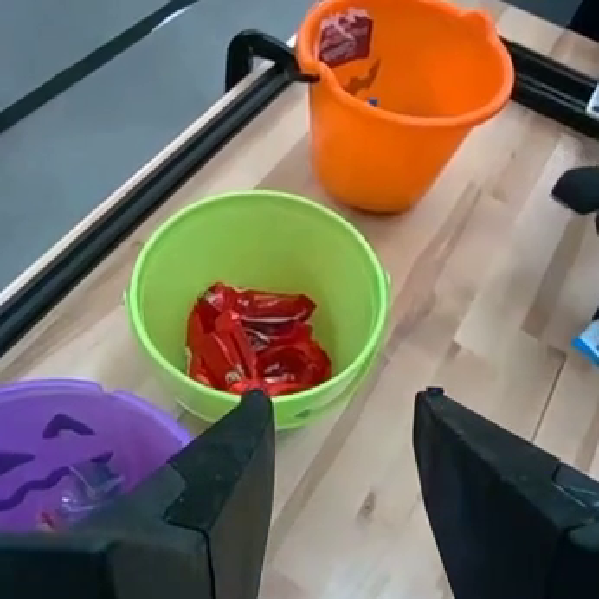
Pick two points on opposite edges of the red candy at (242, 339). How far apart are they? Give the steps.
Physical span ≈ 9.8 cm
Edges: (187, 332), (324, 351)
Span in pixels = √((324 - 187)² + (351 - 332)²) = 138 px
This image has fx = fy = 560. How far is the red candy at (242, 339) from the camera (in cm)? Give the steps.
Distance = focal length · physical span / span in pixels = 560 · 9.8 / 138 = 39.8 cm
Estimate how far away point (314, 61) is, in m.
0.40
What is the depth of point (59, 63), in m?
1.81
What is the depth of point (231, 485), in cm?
6.9
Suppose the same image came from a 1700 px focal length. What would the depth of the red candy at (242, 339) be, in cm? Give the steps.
Distance = focal length · physical span / span in pixels = 1700 · 9.8 / 138 = 120.7 cm
